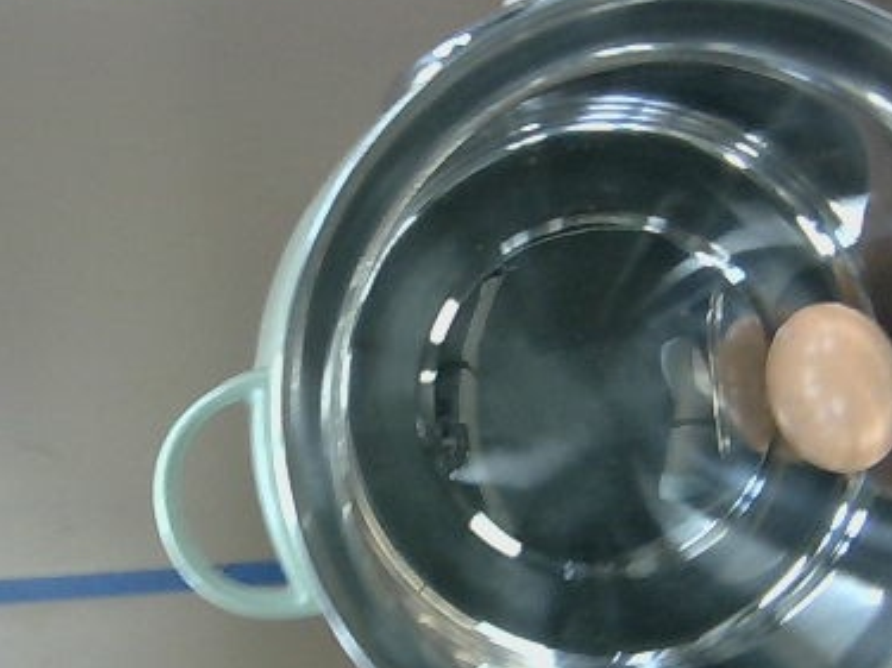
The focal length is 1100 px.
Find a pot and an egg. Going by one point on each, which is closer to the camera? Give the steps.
Pot: at (541, 505), depth ~ 40.9 cm
Egg: at (836, 381), depth ~ 36.9 cm
Compare the depths: 36.9 < 40.9
Closer to the camera: egg
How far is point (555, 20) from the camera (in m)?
0.300
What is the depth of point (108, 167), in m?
0.424
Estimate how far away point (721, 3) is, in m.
0.302
